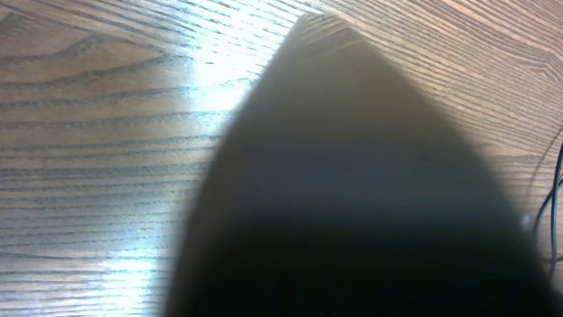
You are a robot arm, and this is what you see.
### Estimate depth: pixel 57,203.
Approx. 0.176 metres

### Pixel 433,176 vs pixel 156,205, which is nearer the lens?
Pixel 156,205

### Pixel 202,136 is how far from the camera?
Approx. 0.196 metres

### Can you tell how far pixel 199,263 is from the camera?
Approx. 0.214 metres

